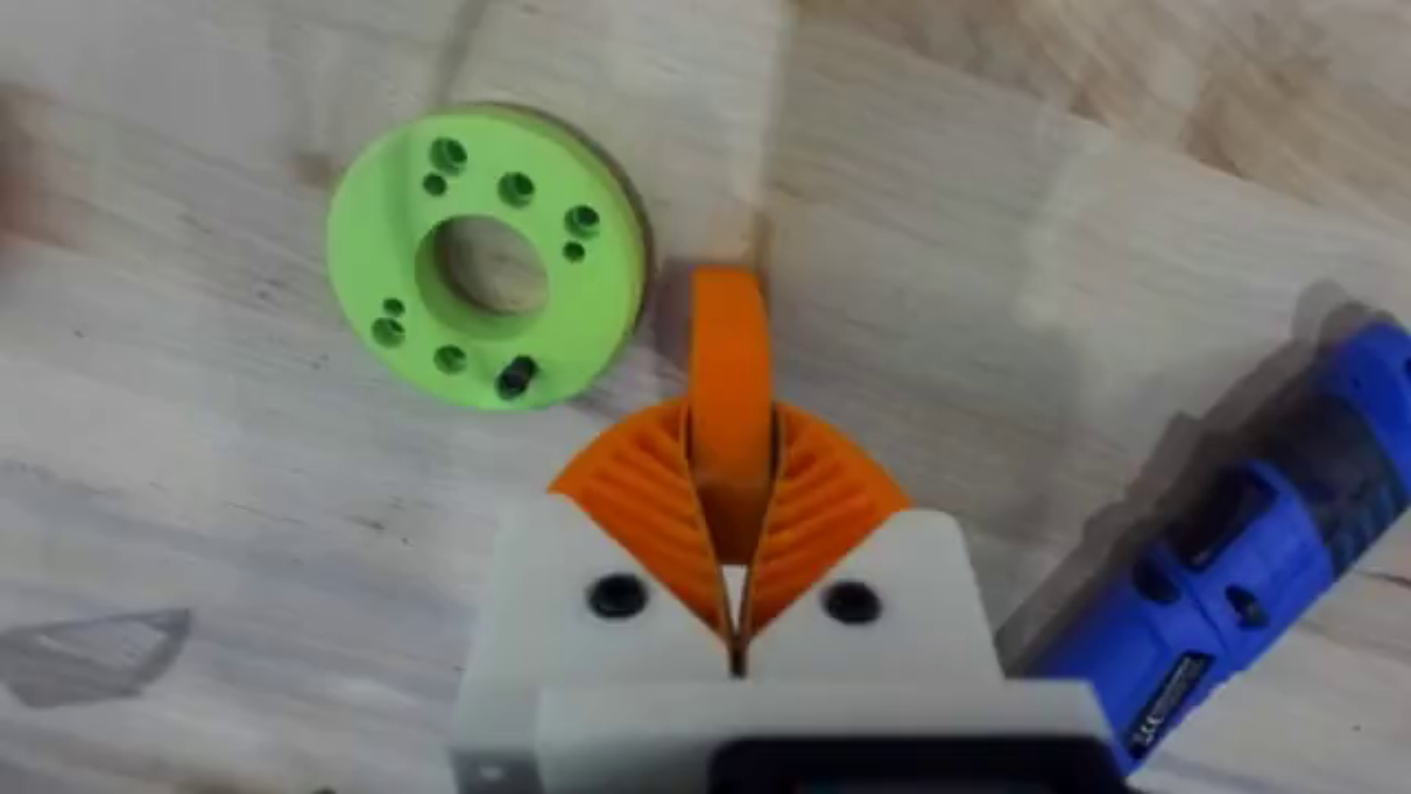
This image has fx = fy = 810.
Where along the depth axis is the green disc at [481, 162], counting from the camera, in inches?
8.2

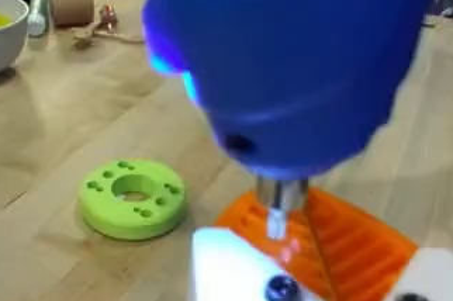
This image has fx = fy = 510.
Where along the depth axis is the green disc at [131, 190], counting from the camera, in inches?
17.5

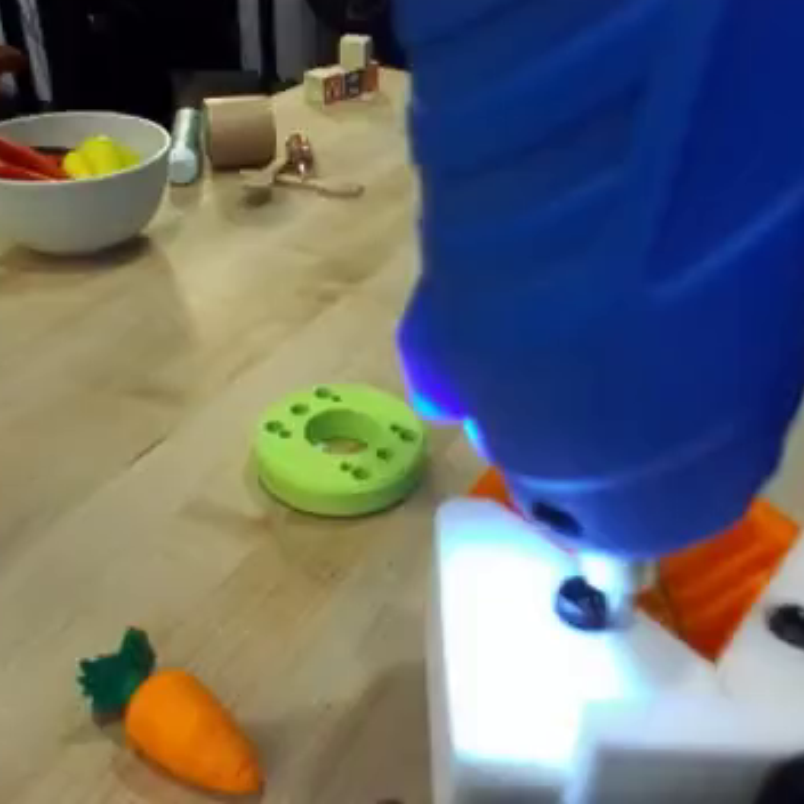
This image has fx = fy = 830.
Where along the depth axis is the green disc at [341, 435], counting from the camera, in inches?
17.4

